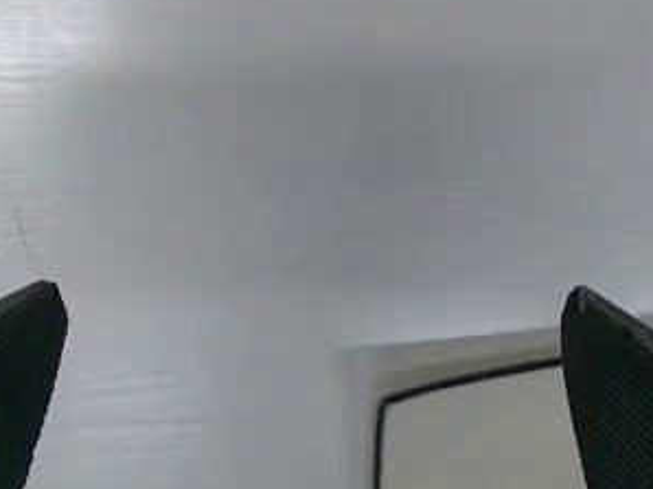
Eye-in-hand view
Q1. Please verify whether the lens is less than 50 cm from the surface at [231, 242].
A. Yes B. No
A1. A. Yes

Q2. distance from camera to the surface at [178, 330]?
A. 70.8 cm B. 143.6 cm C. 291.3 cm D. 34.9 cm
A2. D. 34.9 cm

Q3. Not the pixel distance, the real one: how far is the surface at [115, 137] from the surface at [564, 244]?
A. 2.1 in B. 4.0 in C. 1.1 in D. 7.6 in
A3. D. 7.6 in

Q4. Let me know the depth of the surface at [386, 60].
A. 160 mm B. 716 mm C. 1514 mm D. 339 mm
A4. D. 339 mm

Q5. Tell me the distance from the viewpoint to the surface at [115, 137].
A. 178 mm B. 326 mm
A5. B. 326 mm

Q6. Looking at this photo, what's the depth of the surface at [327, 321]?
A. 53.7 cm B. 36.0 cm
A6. B. 36.0 cm

